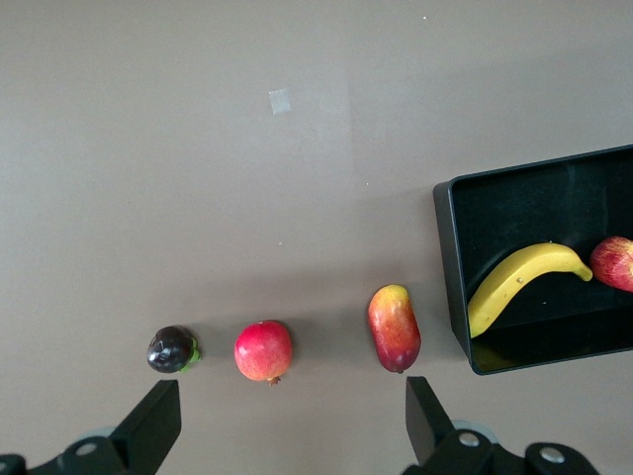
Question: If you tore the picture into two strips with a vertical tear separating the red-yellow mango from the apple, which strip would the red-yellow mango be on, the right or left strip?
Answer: Left

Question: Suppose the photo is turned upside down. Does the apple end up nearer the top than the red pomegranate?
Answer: No

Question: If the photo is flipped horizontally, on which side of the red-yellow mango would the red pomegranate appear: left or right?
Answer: Right

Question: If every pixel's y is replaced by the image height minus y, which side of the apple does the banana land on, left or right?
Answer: Left

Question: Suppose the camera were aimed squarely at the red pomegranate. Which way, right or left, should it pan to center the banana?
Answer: Right

